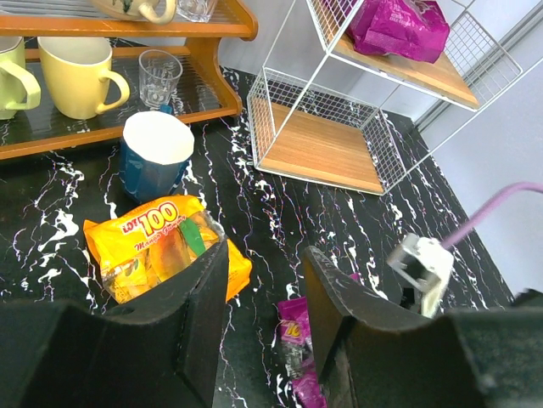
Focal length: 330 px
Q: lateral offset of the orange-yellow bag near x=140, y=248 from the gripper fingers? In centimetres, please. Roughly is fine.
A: left 15 cm
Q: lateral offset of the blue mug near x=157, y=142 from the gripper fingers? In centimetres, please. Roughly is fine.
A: left 13 cm
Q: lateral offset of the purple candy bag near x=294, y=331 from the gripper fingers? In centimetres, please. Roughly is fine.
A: right 3 cm
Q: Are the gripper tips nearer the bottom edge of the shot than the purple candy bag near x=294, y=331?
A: no
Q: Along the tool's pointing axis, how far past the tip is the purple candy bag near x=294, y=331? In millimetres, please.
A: around 72 mm
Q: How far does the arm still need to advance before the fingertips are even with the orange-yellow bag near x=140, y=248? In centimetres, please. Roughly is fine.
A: around 13 cm
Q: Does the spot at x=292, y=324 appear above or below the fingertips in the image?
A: below
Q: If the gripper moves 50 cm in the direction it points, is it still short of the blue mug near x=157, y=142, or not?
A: no
